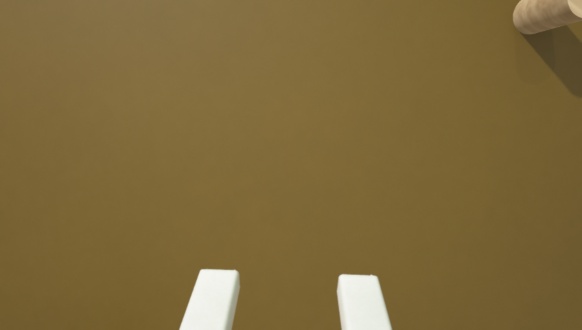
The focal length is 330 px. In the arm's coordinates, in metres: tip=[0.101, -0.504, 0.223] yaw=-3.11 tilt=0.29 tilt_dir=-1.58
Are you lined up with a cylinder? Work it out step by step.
Cylinder: pixel (545, 14)
Going straight down, the gripper lands at: (290, 180)
Gap right in the image ≈ 0.150 m
Gap up in the image ≈ 0.113 m
Image right, in the arm's axes = (cos(yaw), sin(yaw)) = (cos(-3.11), sin(-3.11)) = (-1.000, -0.032)
Image up, in the arm's axes = (-sin(yaw), cos(yaw)) = (0.032, -1.000)
Move = gap right × image right + gap up × image up = 0.150 × (-1.000, -0.032) + 0.113 × (0.032, -1.000) = (-0.146, -0.118) m
Target = tip + move = (0.101, -0.504) + (-0.146, -0.118) = (-0.045, -0.622) m
Length of the move = √((-0.146)² + (-0.118)²) = 0.188 m
Lined up (within 0.02 m)? 0.188 ≥ 0.02, so no
